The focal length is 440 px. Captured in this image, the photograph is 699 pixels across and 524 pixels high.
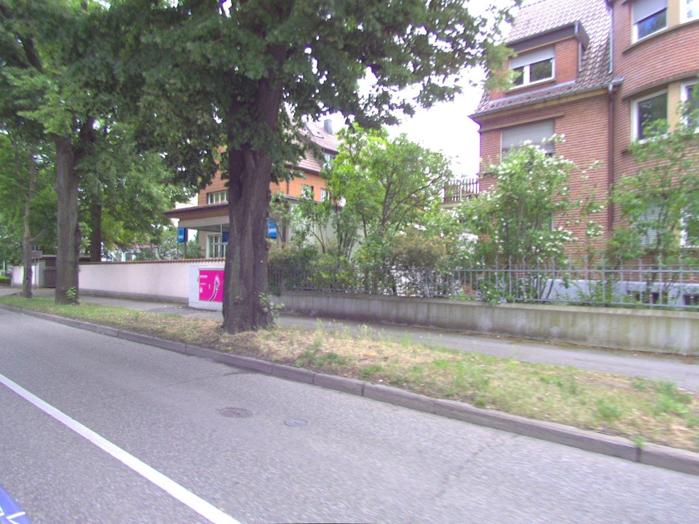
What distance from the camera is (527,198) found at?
32.8 ft

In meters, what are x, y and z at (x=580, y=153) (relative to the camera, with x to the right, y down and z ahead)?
(7.32, -3.35, 14.26)

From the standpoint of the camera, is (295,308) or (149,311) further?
(149,311)

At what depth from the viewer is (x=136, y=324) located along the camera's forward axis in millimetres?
10671

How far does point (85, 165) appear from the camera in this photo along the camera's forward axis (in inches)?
597

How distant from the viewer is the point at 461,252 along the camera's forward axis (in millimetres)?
10481

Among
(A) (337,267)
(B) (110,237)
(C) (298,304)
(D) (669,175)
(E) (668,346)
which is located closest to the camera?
(E) (668,346)

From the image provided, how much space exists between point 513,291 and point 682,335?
2.97m

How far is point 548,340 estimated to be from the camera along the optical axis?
8946 mm

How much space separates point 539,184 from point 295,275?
763cm

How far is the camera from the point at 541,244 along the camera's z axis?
10982 millimetres

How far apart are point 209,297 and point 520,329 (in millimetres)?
10518

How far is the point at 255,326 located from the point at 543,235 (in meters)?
6.42

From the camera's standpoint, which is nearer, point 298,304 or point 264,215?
point 264,215

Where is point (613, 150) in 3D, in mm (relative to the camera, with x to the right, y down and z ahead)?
(7971, -3275, 13635)

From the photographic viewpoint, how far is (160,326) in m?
9.96

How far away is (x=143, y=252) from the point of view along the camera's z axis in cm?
3890

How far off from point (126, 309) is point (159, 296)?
3.65 m

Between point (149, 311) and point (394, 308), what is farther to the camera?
point (149, 311)

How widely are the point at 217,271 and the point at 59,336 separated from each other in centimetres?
571

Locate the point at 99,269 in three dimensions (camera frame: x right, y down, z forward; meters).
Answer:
(-13.58, 0.40, 22.96)

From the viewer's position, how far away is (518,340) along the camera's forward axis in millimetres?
9074

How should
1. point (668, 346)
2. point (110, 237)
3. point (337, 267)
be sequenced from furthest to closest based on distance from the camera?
1. point (110, 237)
2. point (337, 267)
3. point (668, 346)
